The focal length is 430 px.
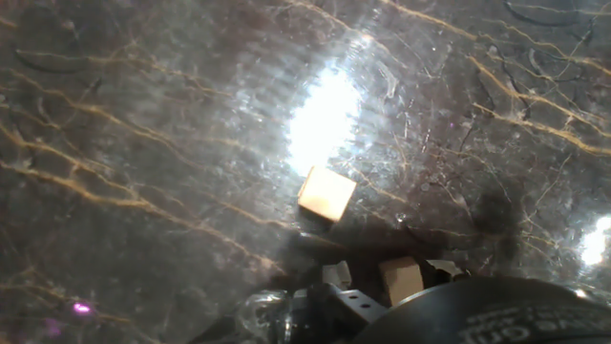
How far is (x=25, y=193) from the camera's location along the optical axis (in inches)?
10.20

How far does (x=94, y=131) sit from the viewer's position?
0.853ft

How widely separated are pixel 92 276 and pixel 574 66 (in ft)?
1.031

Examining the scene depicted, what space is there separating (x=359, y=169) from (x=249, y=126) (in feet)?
0.233

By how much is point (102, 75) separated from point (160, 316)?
5.85 inches

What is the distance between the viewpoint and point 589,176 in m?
0.259

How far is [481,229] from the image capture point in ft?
0.849

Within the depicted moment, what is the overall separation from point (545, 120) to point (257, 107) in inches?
6.81

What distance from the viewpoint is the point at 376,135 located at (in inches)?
10.23

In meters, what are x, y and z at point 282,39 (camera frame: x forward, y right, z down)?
(0.261, -0.018, -0.081)

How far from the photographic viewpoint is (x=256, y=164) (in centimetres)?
26.0

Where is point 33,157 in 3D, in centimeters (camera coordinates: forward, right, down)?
(26.0, -16.6, -1.1)

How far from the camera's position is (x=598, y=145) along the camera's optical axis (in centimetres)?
25.9

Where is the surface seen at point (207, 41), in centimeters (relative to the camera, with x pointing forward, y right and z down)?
(26.1, -6.3, -8.0)

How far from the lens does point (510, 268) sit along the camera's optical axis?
0.258 m

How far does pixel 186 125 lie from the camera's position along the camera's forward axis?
0.260m

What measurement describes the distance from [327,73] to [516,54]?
113 mm

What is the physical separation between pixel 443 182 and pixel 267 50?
5.21 inches
